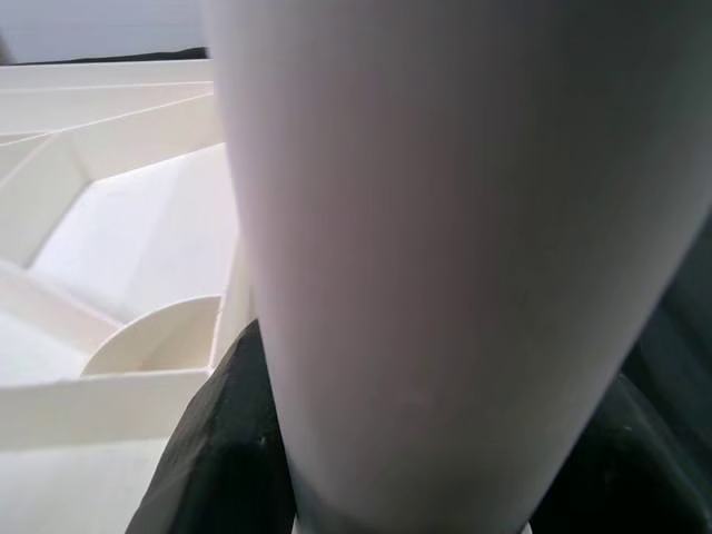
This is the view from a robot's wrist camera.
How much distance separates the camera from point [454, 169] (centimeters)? 5
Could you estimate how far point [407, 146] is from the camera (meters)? 0.05
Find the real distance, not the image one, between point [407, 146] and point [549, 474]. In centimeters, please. 5
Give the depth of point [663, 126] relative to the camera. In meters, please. 0.05
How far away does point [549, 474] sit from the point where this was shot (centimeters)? 6
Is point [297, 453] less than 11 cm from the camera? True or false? true
